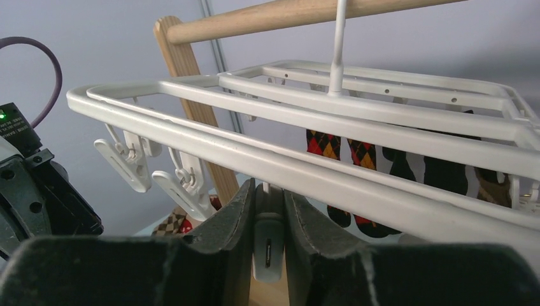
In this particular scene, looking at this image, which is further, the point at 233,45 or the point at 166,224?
the point at 233,45

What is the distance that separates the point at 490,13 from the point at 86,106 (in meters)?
0.548

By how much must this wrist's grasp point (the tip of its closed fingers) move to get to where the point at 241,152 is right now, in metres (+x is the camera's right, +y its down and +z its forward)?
(-0.014, -0.017, -0.012)

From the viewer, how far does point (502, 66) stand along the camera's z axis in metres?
0.434

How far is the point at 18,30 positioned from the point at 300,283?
939mm

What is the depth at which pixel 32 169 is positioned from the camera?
232 millimetres

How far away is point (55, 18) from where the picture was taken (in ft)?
2.327

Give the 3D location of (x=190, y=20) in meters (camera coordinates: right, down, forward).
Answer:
(-0.278, -0.453, 0.929)

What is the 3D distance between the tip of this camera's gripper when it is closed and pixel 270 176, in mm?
20

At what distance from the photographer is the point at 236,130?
1.148 m

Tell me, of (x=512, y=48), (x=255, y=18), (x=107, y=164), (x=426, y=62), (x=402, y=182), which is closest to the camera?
(x=402, y=182)

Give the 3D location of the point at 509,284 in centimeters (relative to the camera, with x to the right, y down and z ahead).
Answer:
(2.6, 1.4, 3.0)

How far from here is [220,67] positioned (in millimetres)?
1031

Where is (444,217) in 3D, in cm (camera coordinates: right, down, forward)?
(6.4, 2.4, 10.1)

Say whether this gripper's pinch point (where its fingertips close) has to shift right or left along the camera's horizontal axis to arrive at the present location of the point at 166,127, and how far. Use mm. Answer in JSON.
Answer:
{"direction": "left", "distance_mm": 64}

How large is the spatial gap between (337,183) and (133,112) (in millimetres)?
145

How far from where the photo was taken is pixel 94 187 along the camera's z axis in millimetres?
872

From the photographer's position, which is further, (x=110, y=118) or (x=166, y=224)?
(x=166, y=224)

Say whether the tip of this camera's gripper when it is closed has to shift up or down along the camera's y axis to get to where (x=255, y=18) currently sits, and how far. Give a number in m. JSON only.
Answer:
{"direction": "up", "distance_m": 0.165}

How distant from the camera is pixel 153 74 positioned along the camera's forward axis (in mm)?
897

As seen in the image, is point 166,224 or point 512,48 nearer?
point 512,48

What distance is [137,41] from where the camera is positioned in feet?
2.770

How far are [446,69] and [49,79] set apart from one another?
0.947 metres

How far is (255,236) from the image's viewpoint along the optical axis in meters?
0.110

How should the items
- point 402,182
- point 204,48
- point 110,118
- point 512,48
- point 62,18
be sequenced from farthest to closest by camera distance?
point 204,48 > point 62,18 > point 512,48 > point 110,118 > point 402,182

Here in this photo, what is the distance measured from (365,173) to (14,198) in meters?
0.262

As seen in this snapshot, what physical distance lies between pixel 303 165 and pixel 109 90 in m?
0.174
